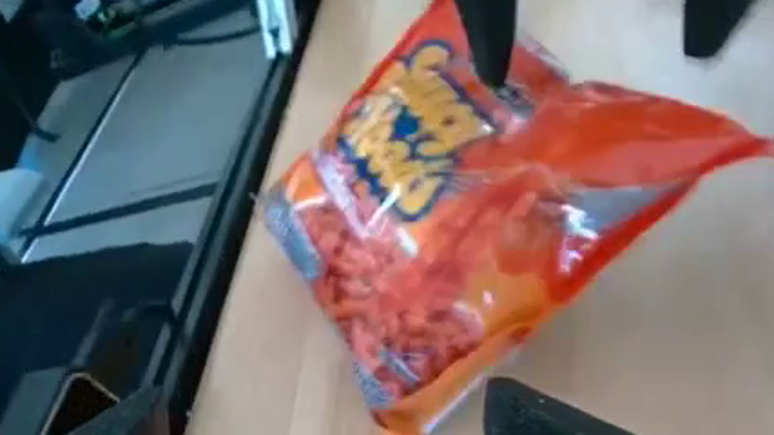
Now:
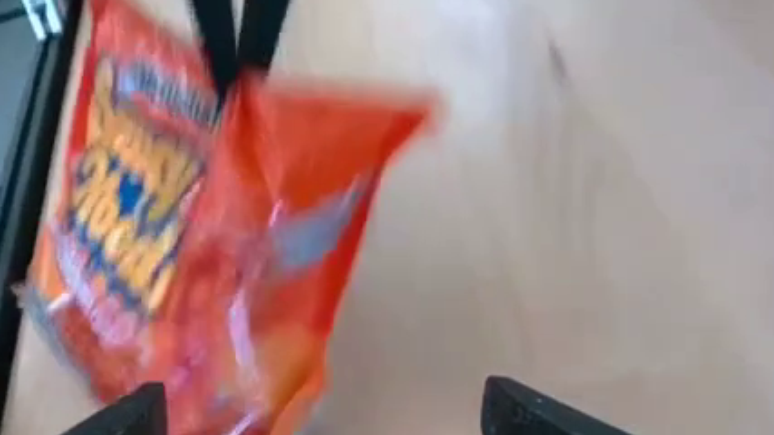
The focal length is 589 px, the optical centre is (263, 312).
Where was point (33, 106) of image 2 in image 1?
[257, 114]
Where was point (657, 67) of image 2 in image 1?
out of view
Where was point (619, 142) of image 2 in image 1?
out of view
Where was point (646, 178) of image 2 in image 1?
out of view
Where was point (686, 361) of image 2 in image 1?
out of view
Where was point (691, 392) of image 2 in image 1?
out of view
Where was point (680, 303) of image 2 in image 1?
out of view
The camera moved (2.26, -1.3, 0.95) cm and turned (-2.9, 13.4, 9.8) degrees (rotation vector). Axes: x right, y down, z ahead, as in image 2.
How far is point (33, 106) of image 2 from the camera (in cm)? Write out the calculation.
In image 1: (257, 114)
Lens distortion: small
Corrected for the turn = (257, 114) rotated by (2.9, -13.4, -9.8) degrees = (77, 88)
Shift in x = 77 - 33 = 44 px
Pixels from centre = 77 - 263 = -186 px
Depth = (focal length · move right - pixels from centre · move ahead) / shift = (589 · 2.26 - (-186) · 0.95) / 44 = (1331.14 - (-176.7)) / 44 = 1507.84 / 44 = 34.3 cm
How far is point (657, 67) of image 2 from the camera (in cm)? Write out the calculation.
In image 1: out of view, so can't triangulate
Estimated depth ≈ 19.8 cm
